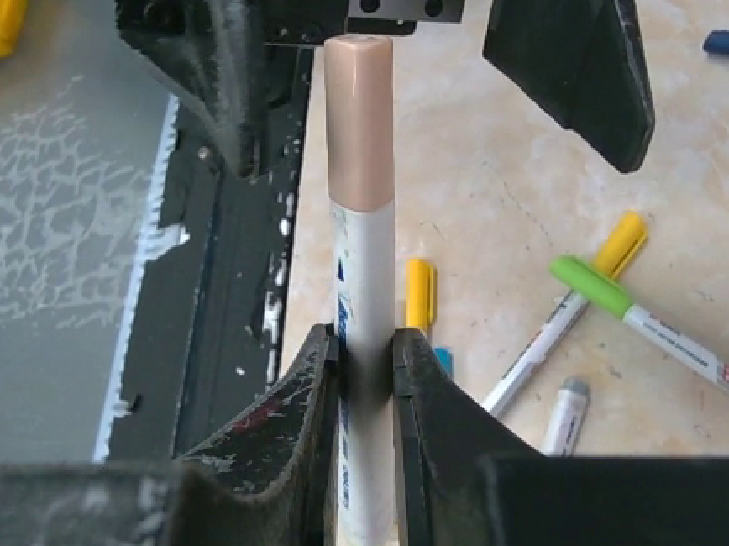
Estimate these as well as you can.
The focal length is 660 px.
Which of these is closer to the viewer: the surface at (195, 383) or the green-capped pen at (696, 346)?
the green-capped pen at (696, 346)
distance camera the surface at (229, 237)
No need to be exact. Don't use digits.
forty-four centimetres
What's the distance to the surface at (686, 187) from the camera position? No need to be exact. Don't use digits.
thirty-two centimetres
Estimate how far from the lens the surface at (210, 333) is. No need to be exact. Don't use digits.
forty-two centimetres
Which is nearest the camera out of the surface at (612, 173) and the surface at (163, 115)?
the surface at (612, 173)
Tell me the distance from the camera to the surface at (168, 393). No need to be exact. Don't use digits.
forty-one centimetres
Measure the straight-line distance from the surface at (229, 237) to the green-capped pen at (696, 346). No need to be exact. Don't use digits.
twenty-nine centimetres
